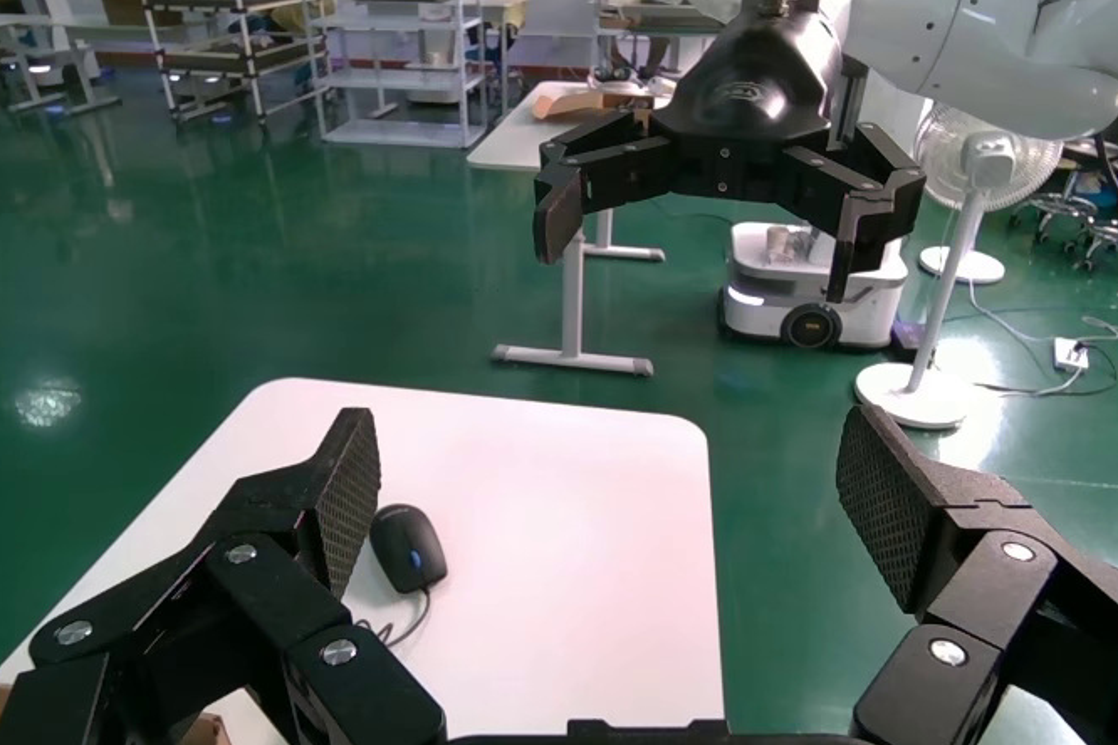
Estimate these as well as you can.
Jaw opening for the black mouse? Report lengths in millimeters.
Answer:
54
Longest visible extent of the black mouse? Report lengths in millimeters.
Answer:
77
